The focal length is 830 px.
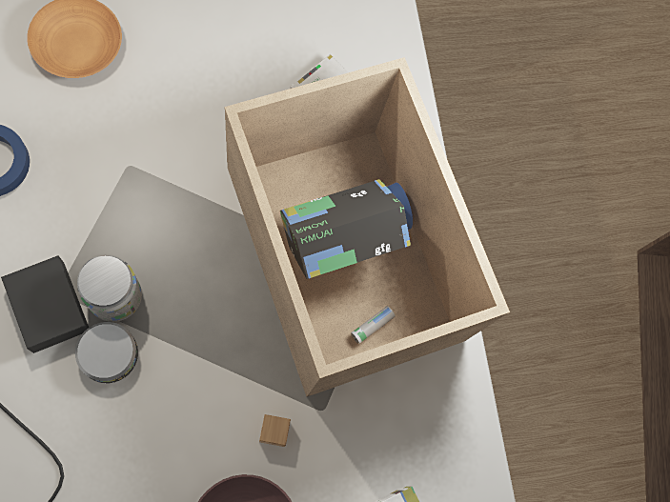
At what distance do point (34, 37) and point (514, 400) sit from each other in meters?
1.511

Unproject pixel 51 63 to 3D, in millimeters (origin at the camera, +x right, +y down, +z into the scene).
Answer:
(-449, -298, 1318)

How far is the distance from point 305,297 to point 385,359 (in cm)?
21.9

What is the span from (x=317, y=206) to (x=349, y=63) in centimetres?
32.9

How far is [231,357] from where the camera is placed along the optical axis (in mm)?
1232

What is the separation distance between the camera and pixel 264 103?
111.0 centimetres

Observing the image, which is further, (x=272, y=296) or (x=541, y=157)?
(x=541, y=157)

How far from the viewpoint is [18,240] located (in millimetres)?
1246

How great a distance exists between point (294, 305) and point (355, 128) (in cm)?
38.3

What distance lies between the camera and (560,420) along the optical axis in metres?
2.223

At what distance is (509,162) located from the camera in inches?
95.08

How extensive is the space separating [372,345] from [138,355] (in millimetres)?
347

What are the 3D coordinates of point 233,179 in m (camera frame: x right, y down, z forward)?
(-0.158, -0.110, 1.284)

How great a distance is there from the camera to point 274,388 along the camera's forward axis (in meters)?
1.227

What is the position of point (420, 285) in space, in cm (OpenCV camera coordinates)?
(13.3, 5.3, 129.1)

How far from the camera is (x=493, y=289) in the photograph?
1.073m

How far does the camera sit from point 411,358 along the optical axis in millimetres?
1230

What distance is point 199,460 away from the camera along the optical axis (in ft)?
3.896

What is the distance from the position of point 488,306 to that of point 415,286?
208mm
